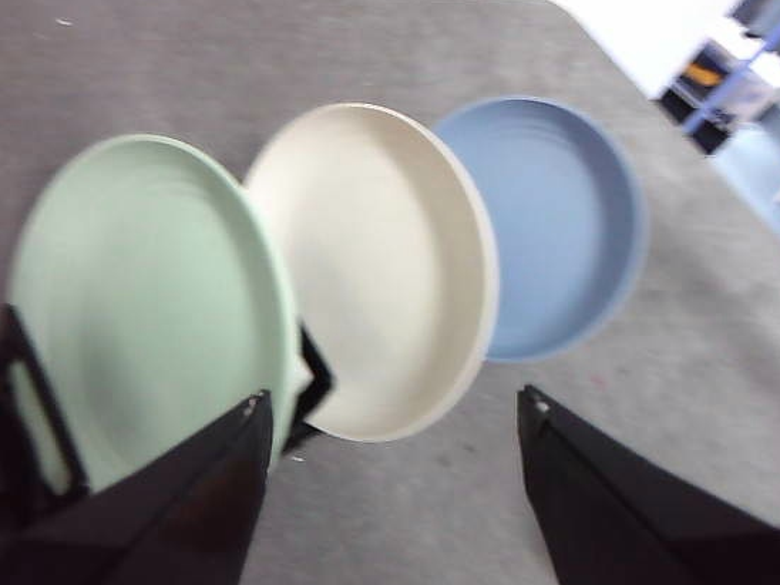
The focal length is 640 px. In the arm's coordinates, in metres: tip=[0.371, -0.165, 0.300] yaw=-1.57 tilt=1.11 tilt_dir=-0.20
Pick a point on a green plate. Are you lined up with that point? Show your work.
Green plate: pixel (144, 292)
Spot straight below the gripper: below the picture
Gap right in the picture ≈ -0.073 m
Gap up in the picture ≈ 0.158 m
Picture right, in the arm's axes = (cos(yaw), sin(yaw)) = (cos(-1.57), sin(-1.57)) = (0.001, -1.000)
Picture up, in the arm's axes = (-sin(yaw), cos(yaw)) = (1.000, 0.001)
Move = gap right × picture right + gap up × picture up = -0.073 × (0.001, -1.000) + 0.158 × (1.000, 0.001) = (0.158, 0.073) m
New position = tip + move = (0.371, -0.165) + (0.158, 0.073) = (0.529, -0.092) m
Length of the move = √(0.158² + 0.073²) = 0.174 m
Lined up (within 0.02 m)? 0.174 ≥ 0.02, so no
